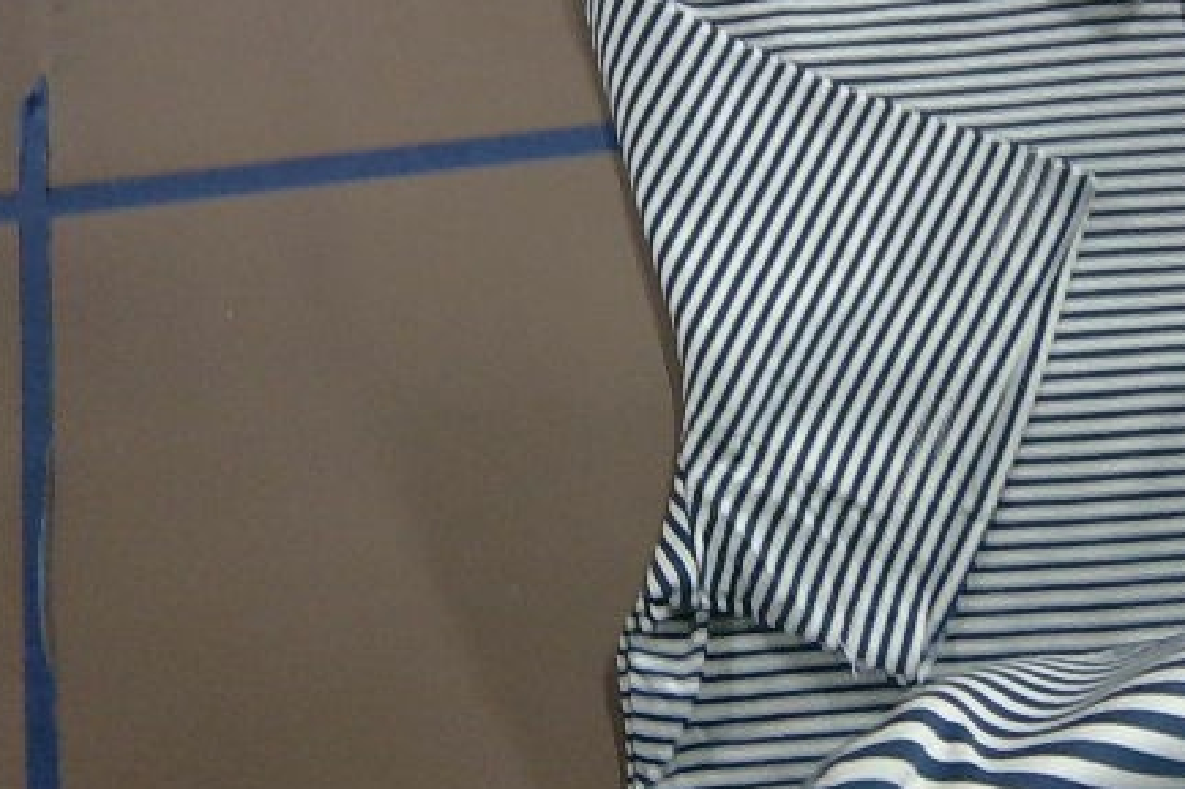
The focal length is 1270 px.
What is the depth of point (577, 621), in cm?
38.5
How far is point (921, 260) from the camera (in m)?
0.402
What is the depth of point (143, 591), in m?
0.385
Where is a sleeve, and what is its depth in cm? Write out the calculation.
Position in the image: (864, 257)
Edge pixels: (672, 610), (835, 83)
Size in the image = √((835 − 672)² + (610 − 83)²) = 552 px
Physical size ≈ 17.5 cm
Depth = focal length × physical size / size in the image = 1270 × 17.5 / 552 = 40.3 cm
